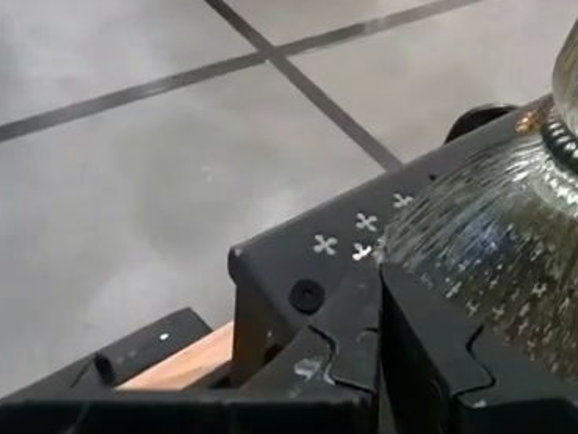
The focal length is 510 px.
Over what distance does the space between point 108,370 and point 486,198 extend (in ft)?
2.04

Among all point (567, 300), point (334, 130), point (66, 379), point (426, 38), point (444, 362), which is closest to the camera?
point (444, 362)

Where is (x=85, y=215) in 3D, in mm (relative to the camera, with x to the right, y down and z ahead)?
(-540, -5, 1401)

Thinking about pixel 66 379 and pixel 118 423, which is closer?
pixel 118 423

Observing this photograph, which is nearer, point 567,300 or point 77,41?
point 567,300

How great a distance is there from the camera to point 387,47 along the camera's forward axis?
1996mm

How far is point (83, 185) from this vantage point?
1463 millimetres

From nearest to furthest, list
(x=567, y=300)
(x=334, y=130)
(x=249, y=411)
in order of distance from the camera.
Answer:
(x=249, y=411), (x=567, y=300), (x=334, y=130)

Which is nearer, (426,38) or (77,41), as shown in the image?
(77,41)

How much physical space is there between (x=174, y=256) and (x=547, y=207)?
1.29 m

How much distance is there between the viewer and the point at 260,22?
200.7 cm

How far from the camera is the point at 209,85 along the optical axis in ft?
5.82

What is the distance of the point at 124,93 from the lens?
1710 millimetres

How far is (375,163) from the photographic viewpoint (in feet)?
5.27

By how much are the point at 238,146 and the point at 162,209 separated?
325 millimetres

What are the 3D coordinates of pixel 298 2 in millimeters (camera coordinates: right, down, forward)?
(42, -907, 2128)

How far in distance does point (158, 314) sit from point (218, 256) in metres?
0.21

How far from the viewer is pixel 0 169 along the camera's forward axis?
1.47 metres

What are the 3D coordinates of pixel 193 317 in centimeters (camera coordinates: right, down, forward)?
(-12.8, 13.5, 70.2)

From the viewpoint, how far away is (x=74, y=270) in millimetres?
1301

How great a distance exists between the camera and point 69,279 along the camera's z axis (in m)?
1.28

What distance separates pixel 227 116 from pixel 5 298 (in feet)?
2.70

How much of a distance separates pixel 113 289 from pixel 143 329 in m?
0.64
